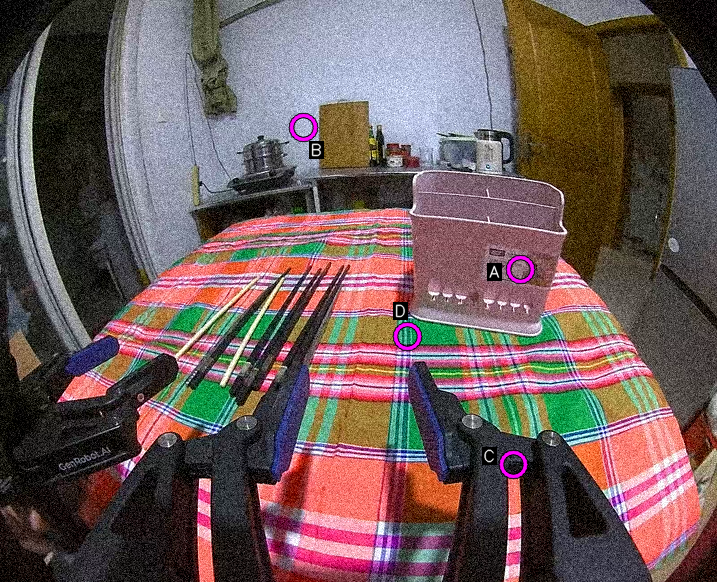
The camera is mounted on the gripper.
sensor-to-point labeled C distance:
61 mm.
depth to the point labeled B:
1478 mm.
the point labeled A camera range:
211 mm.
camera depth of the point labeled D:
261 mm.
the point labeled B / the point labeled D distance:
1705 mm.
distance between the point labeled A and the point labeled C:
194 mm.
